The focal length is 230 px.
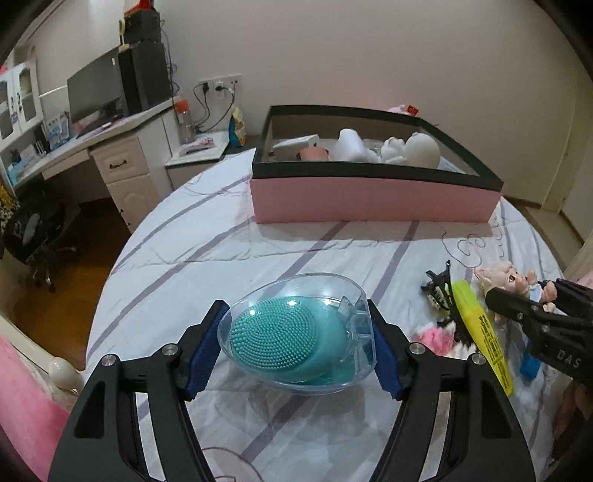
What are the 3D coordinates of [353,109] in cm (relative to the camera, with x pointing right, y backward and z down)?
(10.5, -32.7, -22.6)

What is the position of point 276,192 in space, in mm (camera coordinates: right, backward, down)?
(-11, -183, -42)

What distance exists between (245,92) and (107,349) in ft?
4.318

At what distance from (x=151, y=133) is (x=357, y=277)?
1063mm

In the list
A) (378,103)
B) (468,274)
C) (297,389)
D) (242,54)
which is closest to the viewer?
(297,389)

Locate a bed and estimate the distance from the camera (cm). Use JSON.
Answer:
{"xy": [259, 237], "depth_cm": 18.9}

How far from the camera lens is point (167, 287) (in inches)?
5.92

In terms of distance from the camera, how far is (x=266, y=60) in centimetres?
92.4

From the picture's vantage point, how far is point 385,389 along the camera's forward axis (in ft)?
0.221

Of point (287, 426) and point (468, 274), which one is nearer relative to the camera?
point (287, 426)

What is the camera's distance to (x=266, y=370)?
0.079 meters

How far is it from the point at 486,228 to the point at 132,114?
1291 mm

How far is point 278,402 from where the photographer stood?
100mm

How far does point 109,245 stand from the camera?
118.4cm

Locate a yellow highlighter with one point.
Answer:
[481,334]

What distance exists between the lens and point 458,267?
160mm

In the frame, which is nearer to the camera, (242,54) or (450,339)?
(450,339)

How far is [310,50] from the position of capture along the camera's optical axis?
0.885m

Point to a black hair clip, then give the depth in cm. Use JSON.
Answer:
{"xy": [440, 289], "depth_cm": 13.6}

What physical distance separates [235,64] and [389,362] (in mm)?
1364
